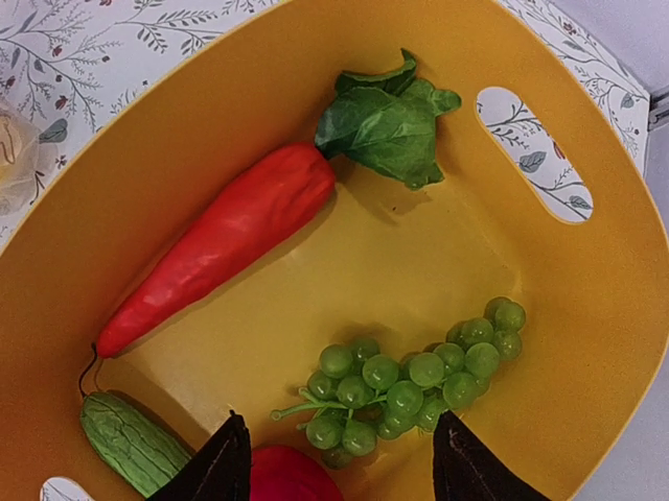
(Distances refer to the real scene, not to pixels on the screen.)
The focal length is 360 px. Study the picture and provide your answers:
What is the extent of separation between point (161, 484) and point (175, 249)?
0.13 metres

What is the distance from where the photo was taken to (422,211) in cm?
21.5

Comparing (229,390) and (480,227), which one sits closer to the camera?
(229,390)

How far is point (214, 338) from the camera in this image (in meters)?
0.20

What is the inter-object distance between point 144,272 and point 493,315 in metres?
0.20

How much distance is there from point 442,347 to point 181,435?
16.8cm

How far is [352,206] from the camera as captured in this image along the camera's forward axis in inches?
8.30

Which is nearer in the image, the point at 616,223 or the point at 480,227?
the point at 616,223

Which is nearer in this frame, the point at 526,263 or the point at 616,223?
the point at 616,223

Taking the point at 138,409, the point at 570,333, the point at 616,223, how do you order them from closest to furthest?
the point at 616,223 → the point at 570,333 → the point at 138,409

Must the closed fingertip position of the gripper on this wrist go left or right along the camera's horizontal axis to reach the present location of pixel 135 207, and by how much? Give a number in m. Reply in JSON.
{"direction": "left", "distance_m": 0.083}

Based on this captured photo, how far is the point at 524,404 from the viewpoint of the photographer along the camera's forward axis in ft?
0.51

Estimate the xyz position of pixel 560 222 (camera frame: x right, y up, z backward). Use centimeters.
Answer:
(11.9, 1.3, -16.2)

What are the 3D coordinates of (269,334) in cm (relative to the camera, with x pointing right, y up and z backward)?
(-3.9, -5.0, -20.1)

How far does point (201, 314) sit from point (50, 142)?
0.17 metres

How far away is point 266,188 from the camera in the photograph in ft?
0.54

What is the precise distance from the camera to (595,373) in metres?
0.13

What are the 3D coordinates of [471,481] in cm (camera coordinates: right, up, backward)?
(2.9, -5.1, -6.2)

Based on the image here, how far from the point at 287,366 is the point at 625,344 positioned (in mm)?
182

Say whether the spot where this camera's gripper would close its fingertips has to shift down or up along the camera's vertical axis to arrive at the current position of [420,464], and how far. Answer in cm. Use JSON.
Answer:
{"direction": "down", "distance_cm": 7.2}

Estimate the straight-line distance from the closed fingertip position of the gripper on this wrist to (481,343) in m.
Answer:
0.11

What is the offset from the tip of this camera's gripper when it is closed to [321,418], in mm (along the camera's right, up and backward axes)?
(-9, -39, -82)

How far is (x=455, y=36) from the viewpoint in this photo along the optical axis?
5.07 inches

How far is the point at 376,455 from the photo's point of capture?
0.20 meters

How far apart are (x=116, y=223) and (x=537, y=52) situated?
183mm

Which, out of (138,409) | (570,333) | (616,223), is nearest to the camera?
(616,223)

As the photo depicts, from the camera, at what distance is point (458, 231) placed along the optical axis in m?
0.22
